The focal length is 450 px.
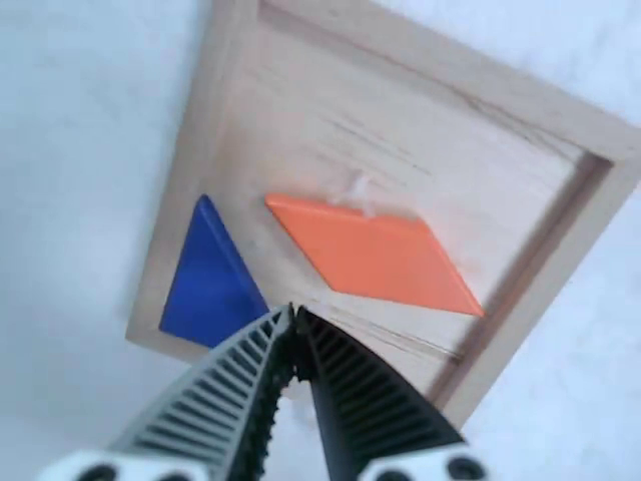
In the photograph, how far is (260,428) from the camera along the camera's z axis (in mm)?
92

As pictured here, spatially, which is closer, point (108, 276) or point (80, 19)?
point (80, 19)

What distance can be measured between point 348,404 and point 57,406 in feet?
0.447

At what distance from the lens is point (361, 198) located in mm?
136

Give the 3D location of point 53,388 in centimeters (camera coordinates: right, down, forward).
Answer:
(-10.0, 5.5, 16.9)

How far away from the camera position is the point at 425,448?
0.268 feet

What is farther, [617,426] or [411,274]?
[617,426]

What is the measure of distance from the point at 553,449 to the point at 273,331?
0.132m

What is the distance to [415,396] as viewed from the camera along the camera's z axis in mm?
93

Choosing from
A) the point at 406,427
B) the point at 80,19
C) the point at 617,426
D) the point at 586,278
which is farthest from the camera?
the point at 617,426

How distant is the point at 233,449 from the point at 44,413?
134mm

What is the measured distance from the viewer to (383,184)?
13.4 cm

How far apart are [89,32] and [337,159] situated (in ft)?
0.241

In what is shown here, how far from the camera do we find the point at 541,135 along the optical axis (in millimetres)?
127

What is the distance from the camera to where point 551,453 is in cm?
17.5

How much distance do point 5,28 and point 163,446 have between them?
11.5 cm

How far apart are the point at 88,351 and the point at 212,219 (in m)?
0.073

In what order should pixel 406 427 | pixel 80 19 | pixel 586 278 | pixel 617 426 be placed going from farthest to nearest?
pixel 617 426 > pixel 586 278 > pixel 80 19 > pixel 406 427

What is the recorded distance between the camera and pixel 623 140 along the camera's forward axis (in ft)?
0.417

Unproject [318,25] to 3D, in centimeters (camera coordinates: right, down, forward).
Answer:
(0.0, -5.6, 11.7)

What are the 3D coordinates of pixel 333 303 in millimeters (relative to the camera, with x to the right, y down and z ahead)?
(4, 21, 150)

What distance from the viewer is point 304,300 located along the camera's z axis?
15.0cm
